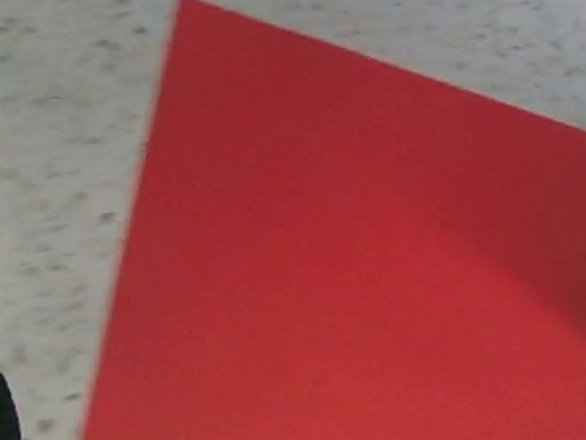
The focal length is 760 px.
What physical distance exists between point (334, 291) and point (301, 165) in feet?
0.13

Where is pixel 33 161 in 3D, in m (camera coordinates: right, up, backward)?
(-0.066, 0.015, -0.201)

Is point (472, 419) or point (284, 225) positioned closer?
point (284, 225)

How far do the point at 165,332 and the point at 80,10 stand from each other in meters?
0.09

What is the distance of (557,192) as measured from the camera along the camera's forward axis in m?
0.28

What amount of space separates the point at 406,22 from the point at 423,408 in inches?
5.02

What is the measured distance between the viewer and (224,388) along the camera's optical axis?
221mm

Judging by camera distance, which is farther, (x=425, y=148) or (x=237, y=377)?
(x=425, y=148)

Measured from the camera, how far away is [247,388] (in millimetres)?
224

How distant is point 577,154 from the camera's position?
28.0 cm

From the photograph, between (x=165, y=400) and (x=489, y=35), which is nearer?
(x=165, y=400)

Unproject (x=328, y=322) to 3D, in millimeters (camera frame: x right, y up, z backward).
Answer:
(11, -31, -235)

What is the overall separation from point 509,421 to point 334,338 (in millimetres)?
75

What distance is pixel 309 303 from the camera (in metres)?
0.23

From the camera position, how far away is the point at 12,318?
0.20 metres

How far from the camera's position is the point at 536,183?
0.891 ft

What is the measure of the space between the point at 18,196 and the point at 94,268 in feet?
0.09

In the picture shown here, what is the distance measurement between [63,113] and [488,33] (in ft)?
0.49

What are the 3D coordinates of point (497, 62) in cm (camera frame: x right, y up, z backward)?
(7.4, 5.7, -26.6)

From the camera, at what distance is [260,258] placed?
22.6 centimetres

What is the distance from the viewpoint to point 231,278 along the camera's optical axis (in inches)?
8.76
